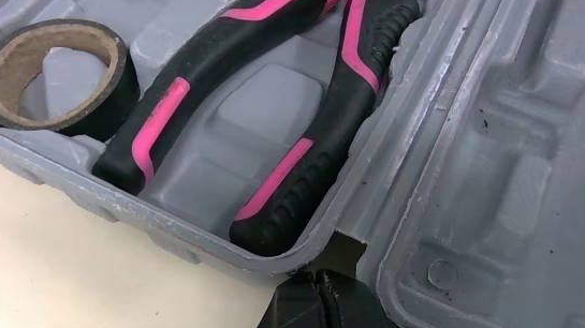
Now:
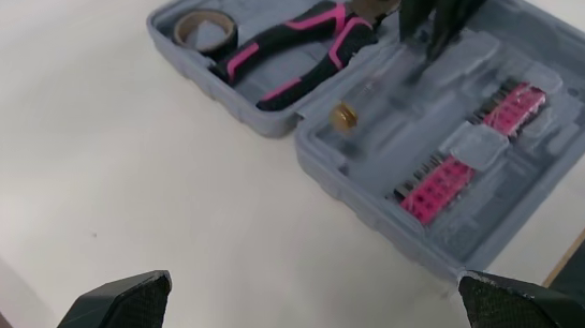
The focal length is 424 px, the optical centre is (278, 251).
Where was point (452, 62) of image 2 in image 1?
[576, 18]
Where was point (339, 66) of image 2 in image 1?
[375, 84]
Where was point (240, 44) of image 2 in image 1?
[146, 85]
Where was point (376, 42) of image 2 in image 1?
[421, 10]
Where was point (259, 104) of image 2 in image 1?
[237, 232]
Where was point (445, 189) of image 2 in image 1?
out of view
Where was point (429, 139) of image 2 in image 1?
out of view
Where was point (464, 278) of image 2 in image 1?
on the gripper
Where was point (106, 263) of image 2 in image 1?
out of view
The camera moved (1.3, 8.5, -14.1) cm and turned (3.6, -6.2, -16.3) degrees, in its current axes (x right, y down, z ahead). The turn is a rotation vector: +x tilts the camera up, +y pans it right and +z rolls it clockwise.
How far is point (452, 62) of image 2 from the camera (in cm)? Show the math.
In image 1: (576, 18)
Lens distortion: small
With the camera's turn undone = (576, 18) rotated by (-3.6, 6.2, 16.3) degrees = (696, 136)
Parallax in x = 696 - 452 = 244 px
Pixels from centre = 696 - 278 = 418 px
Depth = (focal length * move right - pixels from centre * move ahead) / parallax = (424 * 1.3 - 418 * (-14.1)) / 244 = (551.2 - (-5893.8)) / 244 = 6445 / 244 = 26.4 cm
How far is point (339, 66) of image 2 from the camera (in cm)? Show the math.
In image 1: (375, 84)
Lens distortion: small
With the camera's turn undone = (375, 84) rotated by (-3.6, 6.2, 16.3) degrees = (462, 149)
Parallax in x = 462 - 339 = 123 px
Pixels from centre = 462 - 278 = 184 px
Depth = (focal length * move right - pixels from centre * move ahead) / parallax = (424 * 1.3 - 184 * (-14.1)) / 123 = (551.2 - (-2594.4)) / 123 = 3145.6 / 123 = 25.6 cm
